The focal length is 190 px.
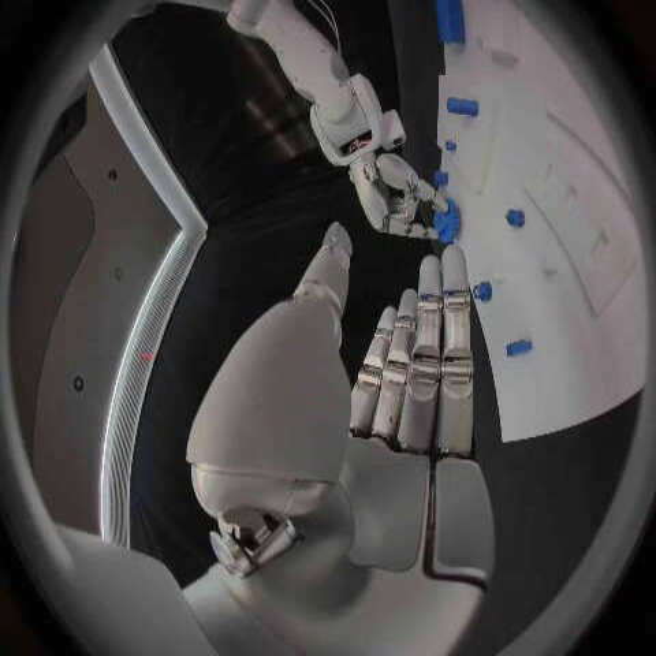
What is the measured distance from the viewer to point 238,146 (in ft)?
3.581

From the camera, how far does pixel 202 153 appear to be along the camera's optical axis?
1.067 m

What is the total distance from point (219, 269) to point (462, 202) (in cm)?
138.9

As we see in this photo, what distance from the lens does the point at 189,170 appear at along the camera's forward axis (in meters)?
1.115

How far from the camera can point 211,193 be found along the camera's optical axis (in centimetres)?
136.2

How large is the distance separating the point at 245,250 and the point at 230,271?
0.155 m

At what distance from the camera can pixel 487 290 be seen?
190 millimetres

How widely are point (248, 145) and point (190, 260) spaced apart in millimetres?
867

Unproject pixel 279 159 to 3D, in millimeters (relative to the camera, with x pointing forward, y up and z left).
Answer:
(1188, 1051, 411)

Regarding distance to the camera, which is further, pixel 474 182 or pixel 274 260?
pixel 274 260

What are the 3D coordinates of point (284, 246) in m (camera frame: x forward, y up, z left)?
(1.060, 0.393, 0.286)

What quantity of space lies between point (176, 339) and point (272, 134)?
1.349 m

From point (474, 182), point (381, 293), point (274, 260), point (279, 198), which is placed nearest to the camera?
point (474, 182)

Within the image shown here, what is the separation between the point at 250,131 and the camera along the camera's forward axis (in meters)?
1.016

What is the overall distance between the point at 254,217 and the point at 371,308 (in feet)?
3.753

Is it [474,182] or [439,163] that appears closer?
[474,182]

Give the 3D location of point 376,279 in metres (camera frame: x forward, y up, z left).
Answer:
(0.830, 0.180, -0.202)

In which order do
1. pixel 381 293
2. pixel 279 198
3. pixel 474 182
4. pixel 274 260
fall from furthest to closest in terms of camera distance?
pixel 279 198
pixel 274 260
pixel 381 293
pixel 474 182

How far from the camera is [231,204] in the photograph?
1.475 m

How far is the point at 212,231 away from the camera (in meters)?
1.443

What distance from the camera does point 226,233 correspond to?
1.355 m

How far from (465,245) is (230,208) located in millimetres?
1916

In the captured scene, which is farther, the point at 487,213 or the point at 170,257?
the point at 170,257
